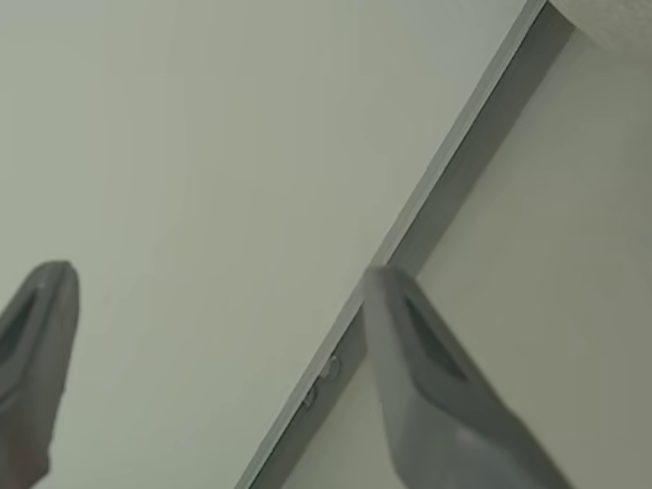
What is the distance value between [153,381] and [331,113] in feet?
1.327

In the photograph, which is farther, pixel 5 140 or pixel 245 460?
pixel 245 460

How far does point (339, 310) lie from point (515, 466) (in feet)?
2.733

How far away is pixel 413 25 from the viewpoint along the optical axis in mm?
759

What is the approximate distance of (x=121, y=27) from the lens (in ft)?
2.229

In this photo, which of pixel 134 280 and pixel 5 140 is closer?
pixel 5 140

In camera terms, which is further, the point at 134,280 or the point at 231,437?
the point at 231,437

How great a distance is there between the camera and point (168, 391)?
90.8 centimetres

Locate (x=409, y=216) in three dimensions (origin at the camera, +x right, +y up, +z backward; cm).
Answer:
(9.4, 3.2, -86.8)

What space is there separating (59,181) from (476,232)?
47.3 centimetres

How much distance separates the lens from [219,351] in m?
0.898

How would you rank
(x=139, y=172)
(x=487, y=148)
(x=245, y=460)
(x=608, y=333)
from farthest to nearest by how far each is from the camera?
(x=245, y=460), (x=487, y=148), (x=139, y=172), (x=608, y=333)

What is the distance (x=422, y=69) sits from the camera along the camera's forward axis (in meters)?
0.785

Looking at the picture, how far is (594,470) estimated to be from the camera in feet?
2.096

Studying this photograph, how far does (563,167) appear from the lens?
30.47 inches

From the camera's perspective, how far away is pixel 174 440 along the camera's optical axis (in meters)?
0.950

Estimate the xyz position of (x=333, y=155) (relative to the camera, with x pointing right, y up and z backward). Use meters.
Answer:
(0.007, 0.098, -0.806)

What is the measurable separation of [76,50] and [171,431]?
51.8 cm

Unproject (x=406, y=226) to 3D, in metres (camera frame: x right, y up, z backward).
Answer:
(0.092, 0.020, -0.875)

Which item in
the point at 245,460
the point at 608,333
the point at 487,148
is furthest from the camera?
the point at 245,460

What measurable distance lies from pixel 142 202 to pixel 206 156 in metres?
0.088

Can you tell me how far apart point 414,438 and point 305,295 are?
80.1cm

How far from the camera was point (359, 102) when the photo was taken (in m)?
0.785
